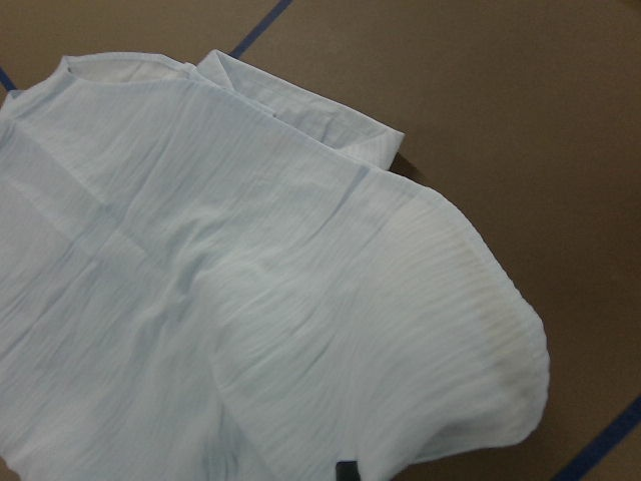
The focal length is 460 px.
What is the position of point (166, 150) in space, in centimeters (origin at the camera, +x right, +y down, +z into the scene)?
(-12.4, -7.0, 36.9)

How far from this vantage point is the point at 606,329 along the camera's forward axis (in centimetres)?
27.3

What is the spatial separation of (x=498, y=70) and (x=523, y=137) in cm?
5.5

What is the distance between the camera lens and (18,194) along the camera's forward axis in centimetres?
40.0

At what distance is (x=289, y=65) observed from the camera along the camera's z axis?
37.7 centimetres

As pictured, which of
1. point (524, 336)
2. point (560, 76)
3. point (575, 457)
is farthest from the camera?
point (560, 76)

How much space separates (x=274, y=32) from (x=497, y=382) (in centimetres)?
32.1

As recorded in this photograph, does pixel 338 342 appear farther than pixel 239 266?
No

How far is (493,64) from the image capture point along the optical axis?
0.33 meters

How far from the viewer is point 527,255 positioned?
295 mm

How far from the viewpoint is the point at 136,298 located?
333mm

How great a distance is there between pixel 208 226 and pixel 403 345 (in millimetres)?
168

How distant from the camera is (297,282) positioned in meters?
0.29

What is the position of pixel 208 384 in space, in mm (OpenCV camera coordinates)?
(-71, 92, 293)

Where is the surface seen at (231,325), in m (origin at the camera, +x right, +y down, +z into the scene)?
(-0.057, 0.054, 0.293)

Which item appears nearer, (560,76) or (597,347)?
(597,347)

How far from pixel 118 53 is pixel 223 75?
123mm

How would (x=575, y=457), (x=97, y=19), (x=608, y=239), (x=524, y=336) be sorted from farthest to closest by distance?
(x=97, y=19) → (x=608, y=239) → (x=575, y=457) → (x=524, y=336)

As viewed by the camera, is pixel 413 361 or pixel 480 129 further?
pixel 480 129

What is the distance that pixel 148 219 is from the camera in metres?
0.35

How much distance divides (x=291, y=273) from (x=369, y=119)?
0.13 meters

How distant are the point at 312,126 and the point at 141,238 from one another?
6.04 inches

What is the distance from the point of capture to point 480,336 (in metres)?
0.22
